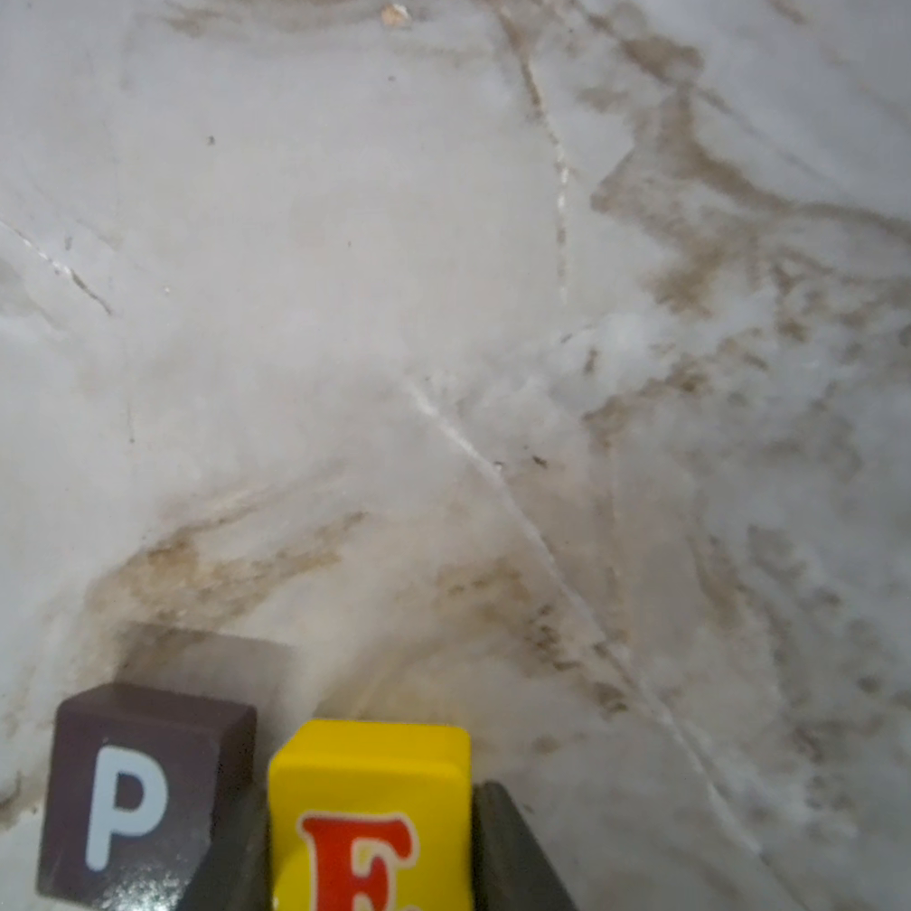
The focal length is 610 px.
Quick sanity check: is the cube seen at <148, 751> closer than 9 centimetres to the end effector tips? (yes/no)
yes
